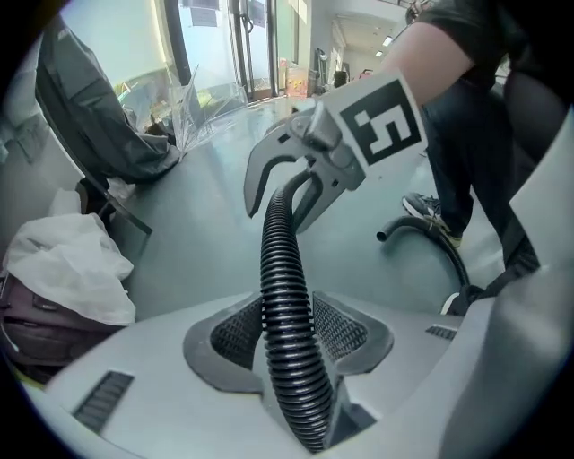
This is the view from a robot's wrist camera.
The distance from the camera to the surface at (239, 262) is 0.339 meters.
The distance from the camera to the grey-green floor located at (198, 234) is 0.381 meters.
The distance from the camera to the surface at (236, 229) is 0.392 meters.
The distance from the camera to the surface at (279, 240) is 0.130 meters.
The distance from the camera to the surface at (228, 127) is 0.855 meters.
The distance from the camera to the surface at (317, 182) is 0.148 meters.
